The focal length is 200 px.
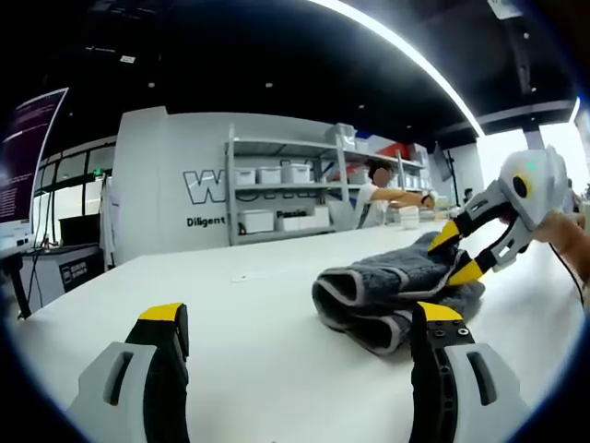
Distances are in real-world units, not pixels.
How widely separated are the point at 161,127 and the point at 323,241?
8.965 feet

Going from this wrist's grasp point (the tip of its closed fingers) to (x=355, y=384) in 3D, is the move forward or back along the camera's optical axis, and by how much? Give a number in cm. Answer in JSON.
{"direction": "back", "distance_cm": 2.1}

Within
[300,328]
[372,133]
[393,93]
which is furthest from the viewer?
[372,133]

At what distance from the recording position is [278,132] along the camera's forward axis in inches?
115.75

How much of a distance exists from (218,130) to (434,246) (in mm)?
3008

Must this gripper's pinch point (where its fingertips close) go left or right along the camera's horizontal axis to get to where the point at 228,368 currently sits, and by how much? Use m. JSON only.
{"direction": "left", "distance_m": 0.060}

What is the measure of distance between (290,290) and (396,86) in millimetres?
3376

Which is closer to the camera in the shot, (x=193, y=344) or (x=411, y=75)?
(x=193, y=344)

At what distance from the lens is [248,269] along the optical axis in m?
0.499

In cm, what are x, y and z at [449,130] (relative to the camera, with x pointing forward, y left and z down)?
(358.8, -397.3, -236.3)

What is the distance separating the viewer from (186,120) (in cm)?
226.1

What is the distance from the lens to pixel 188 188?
231.0 centimetres

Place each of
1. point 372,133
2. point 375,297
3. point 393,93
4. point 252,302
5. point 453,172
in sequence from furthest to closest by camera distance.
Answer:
point 372,133
point 393,93
point 453,172
point 252,302
point 375,297

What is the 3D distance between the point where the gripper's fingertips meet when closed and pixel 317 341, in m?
0.089

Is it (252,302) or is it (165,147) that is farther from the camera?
(165,147)

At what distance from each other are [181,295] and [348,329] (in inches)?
11.71

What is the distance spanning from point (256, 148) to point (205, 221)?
119.1 centimetres

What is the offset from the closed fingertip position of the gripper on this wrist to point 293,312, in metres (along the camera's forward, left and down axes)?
(0.119, 0.004, 0.073)

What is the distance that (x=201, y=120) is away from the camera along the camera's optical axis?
93.61 inches

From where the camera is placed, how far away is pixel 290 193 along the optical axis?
2.997m

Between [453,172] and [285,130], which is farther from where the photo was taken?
[285,130]

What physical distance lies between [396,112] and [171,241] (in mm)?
4367

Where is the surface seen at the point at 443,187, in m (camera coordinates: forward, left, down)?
(4.213, -3.973, -0.892)

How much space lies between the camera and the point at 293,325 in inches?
8.25

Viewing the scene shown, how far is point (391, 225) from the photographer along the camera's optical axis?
1.344 m

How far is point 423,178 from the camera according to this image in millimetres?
4116

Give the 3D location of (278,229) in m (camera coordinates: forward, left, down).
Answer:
(2.620, 0.263, 0.118)
